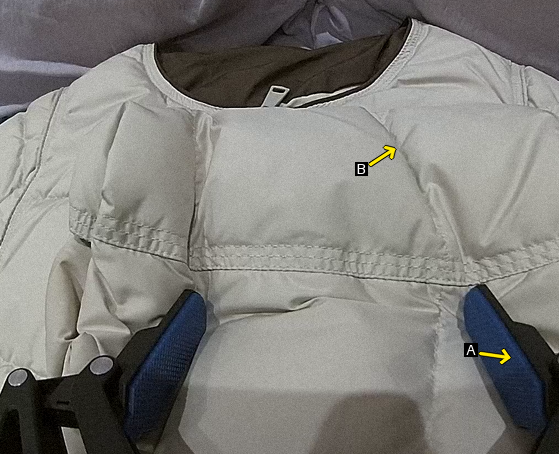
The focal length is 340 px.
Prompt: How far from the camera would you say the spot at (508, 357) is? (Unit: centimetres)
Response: 7.3

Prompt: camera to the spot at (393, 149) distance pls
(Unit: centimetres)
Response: 12.8

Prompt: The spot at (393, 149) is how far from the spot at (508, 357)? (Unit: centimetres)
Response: 8.9

